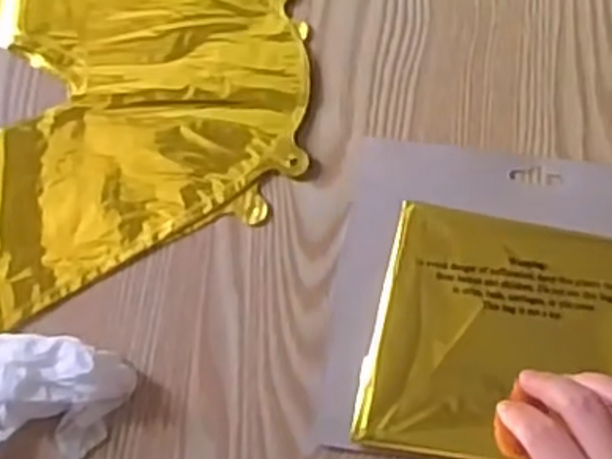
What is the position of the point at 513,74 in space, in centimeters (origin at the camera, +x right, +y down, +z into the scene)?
(11.6, -8.7, 49.4)

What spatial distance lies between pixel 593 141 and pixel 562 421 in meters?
0.164

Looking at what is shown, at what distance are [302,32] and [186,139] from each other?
89mm

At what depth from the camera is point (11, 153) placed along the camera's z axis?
52.6 cm

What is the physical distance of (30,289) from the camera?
1.659ft

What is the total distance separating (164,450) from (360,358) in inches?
4.24

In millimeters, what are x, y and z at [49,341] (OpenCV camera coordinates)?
(-126, 55, 472)

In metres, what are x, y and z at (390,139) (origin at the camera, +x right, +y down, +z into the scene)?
(0.047, -0.050, 0.494)

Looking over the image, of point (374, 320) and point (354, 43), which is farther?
point (354, 43)

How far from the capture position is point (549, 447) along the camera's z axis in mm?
391

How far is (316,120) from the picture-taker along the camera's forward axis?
1.650 feet

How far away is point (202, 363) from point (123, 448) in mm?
56

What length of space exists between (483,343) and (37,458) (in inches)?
9.14

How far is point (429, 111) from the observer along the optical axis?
19.50 inches

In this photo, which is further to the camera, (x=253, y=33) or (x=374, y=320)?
(x=253, y=33)

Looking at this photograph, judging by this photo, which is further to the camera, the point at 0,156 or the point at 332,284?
the point at 0,156

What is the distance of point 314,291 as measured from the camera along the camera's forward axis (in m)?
0.480

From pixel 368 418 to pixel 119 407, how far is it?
0.127 meters

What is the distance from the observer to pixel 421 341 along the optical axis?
1.496 feet

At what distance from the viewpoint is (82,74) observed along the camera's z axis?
1.747ft

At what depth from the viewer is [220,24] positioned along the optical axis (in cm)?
52.6
